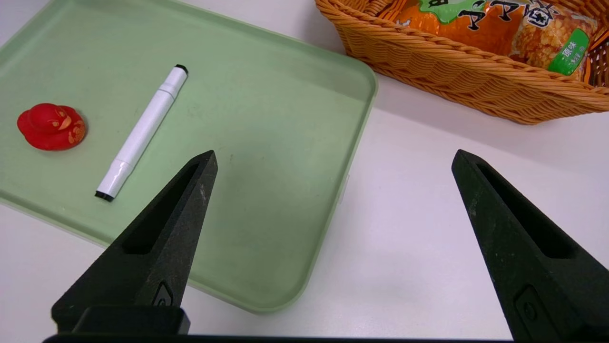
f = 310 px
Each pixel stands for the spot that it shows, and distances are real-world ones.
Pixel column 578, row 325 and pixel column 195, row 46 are 38 cm apart.
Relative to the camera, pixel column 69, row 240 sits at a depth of 26 cm.
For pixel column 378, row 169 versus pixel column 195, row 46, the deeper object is pixel column 195, row 46.
